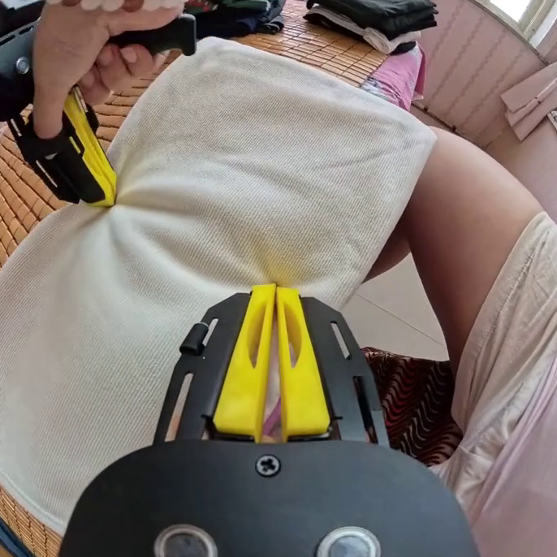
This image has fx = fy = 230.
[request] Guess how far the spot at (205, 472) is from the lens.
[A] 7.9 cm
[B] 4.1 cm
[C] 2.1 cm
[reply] B
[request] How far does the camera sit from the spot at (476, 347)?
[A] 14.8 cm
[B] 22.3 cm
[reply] A
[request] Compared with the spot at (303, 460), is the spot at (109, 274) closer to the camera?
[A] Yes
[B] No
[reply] B
